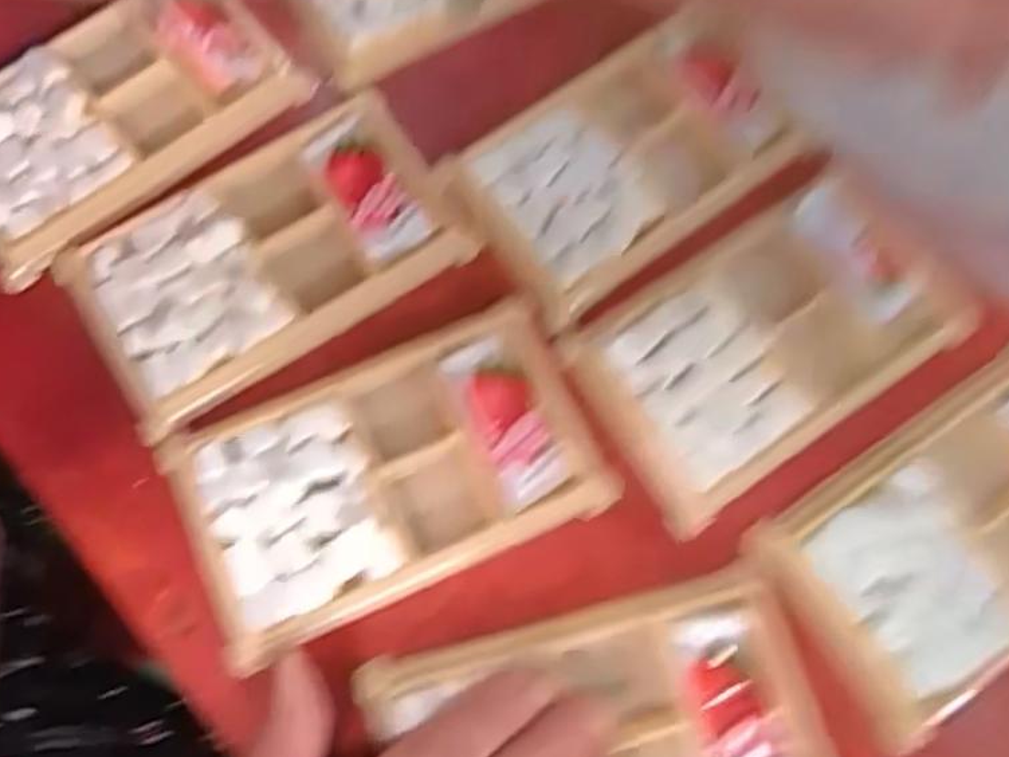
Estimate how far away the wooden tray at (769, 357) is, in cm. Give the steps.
Edge pixels: (618, 446), (915, 246)
Physical span ≈ 13.0 cm
Span in pixels = √((915 − 618)² + (446 − 246)²) = 358 px
Focal length ≈ 830 px
Distance = focal length × physical span ÷ span in pixels = 830 × 13.0 ÷ 358 = 30.1 cm
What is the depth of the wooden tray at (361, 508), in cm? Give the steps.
Edge pixels: (198, 561), (567, 393)
Physical span ≈ 13.8 cm
Span in pixels = √((567 − 198)² + (561 − 393)²) = 405 px
Distance = focal length × physical span ÷ span in pixels = 830 × 13.8 ÷ 405 = 28.3 cm
